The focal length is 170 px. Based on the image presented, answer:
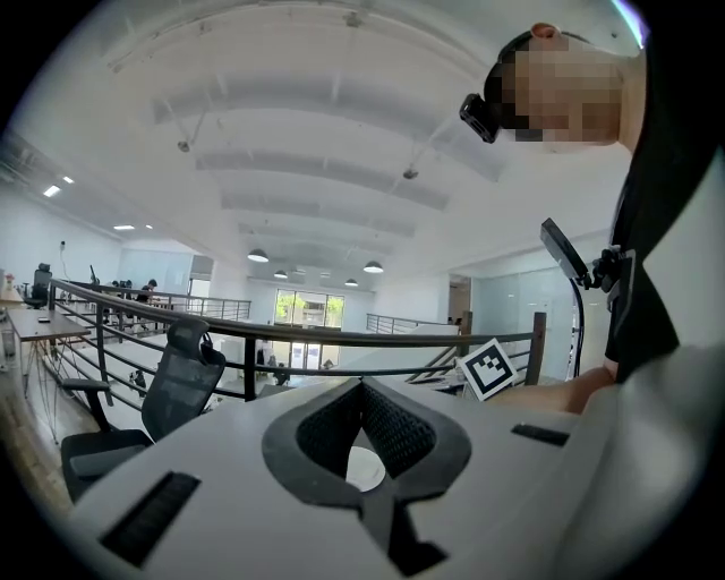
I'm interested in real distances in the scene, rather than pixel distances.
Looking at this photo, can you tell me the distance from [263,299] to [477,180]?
807.6 cm

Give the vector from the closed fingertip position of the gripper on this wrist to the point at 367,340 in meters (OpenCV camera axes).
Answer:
(0.019, 0.216, 0.844)

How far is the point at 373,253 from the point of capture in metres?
6.788

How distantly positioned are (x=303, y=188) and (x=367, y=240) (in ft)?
9.408

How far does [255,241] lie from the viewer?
19.100 ft

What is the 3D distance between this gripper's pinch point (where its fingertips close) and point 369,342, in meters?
0.881

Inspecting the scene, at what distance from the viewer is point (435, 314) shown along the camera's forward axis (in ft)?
13.948

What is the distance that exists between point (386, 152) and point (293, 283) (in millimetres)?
6016

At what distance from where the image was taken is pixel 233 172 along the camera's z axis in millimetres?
2827

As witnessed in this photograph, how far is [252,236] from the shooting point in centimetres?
537.0

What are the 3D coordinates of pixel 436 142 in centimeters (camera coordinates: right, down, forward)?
(108.8, -223.1, 193.1)

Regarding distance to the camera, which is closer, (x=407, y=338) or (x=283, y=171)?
(x=407, y=338)

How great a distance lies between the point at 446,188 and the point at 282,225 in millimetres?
4836

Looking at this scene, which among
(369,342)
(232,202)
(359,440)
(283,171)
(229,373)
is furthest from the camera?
(229,373)

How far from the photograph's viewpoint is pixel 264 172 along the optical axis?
9.756 ft

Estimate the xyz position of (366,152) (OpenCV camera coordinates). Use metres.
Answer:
(0.064, -2.490, 2.533)

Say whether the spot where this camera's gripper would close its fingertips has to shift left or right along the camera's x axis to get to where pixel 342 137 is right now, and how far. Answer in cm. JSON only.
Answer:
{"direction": "left", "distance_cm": 33.8}

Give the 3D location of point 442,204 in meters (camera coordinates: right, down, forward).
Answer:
(1.905, -2.130, 3.638)

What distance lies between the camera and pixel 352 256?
703.2 centimetres

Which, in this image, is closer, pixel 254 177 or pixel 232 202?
pixel 254 177

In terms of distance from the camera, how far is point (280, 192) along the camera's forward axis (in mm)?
3678

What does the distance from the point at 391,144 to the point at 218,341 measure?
922.8 cm

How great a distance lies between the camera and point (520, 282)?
3469 mm

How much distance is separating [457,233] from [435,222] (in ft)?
2.730

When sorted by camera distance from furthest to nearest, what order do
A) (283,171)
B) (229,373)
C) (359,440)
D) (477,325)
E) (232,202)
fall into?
(229,373) → (477,325) → (232,202) → (283,171) → (359,440)

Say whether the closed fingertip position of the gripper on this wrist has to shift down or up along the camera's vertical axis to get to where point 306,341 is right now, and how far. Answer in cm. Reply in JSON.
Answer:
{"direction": "down", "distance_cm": 20.1}

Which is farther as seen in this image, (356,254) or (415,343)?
(356,254)
